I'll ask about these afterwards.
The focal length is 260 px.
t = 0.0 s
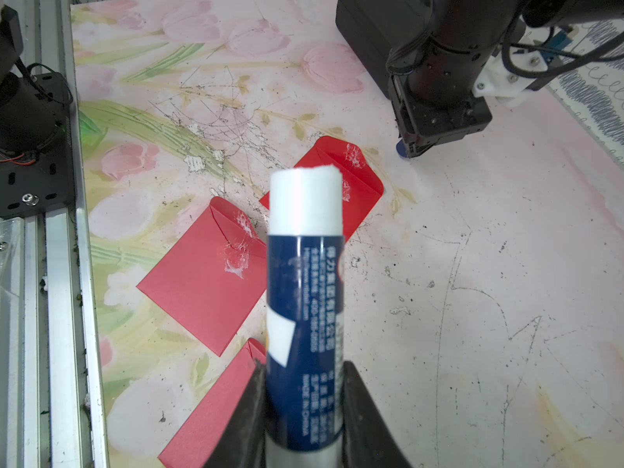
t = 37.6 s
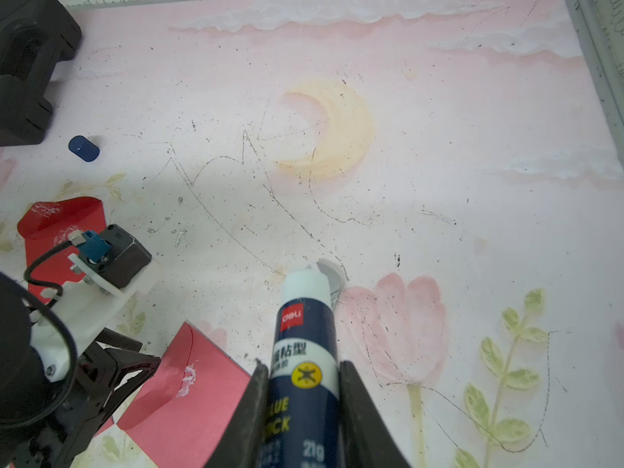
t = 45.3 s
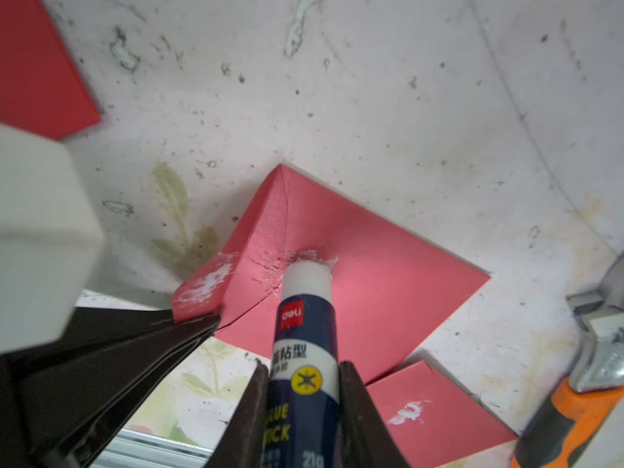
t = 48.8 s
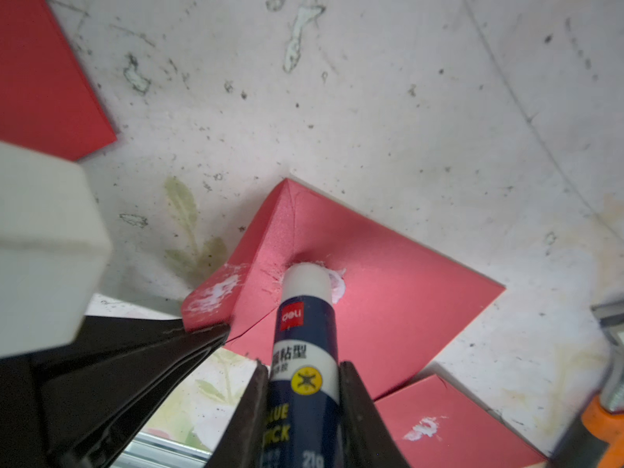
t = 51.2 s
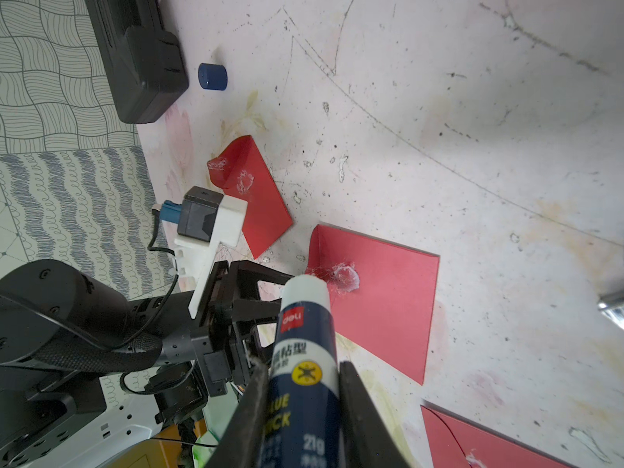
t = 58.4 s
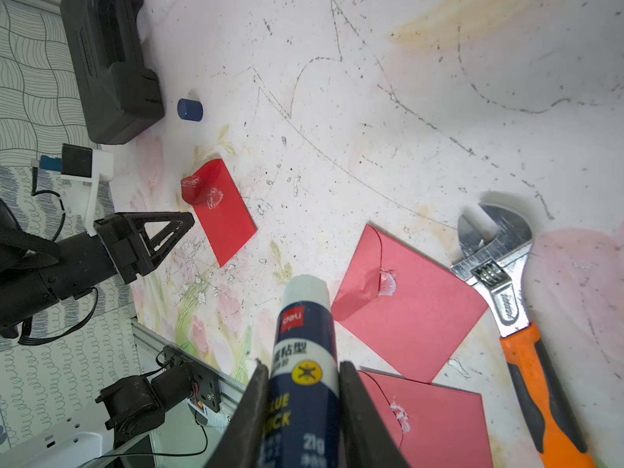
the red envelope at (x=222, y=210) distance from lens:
37 cm
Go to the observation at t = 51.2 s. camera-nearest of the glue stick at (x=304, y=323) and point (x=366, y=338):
The glue stick at (x=304, y=323)
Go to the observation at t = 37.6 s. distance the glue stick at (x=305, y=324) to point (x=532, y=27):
51 cm
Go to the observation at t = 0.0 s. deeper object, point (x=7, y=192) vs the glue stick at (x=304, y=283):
Point (x=7, y=192)
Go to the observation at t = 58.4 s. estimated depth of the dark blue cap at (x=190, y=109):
35 cm
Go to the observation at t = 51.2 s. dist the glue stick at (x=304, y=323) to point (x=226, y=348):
13 cm
